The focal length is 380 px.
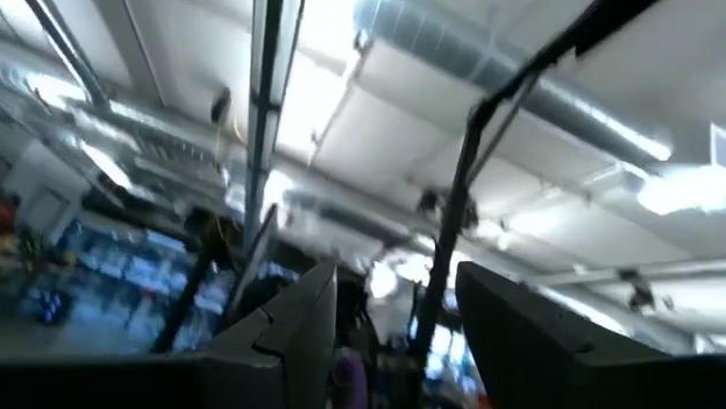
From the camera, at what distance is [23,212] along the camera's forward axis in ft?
15.059

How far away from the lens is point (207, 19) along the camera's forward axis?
2501 millimetres

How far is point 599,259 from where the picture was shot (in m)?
3.543

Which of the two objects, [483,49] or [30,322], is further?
[30,322]

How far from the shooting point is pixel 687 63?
5.635 ft

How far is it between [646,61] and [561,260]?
2429 millimetres

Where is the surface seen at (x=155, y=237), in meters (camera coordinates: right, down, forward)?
(-2.811, 0.442, 5.065)

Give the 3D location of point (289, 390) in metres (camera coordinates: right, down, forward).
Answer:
(-0.012, 0.030, 0.061)

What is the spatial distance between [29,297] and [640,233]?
632.6cm

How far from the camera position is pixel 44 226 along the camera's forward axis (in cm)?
463.1

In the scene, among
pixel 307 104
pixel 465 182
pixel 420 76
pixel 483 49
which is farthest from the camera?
pixel 307 104

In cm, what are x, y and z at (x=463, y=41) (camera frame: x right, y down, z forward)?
(44.9, -72.8, 168.4)

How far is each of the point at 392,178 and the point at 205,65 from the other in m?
1.812

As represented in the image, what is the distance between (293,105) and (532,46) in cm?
176.5

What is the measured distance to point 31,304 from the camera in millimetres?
4301

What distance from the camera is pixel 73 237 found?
4.707 metres

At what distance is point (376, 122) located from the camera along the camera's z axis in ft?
9.430

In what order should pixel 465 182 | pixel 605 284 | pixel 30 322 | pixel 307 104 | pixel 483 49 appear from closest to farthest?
pixel 465 182, pixel 483 49, pixel 307 104, pixel 605 284, pixel 30 322

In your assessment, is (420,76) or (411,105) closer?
(420,76)

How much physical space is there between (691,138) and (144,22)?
3.560 metres

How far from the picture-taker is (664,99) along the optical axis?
189.9cm

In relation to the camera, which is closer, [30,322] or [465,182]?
[465,182]

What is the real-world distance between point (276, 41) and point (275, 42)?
0.012 metres
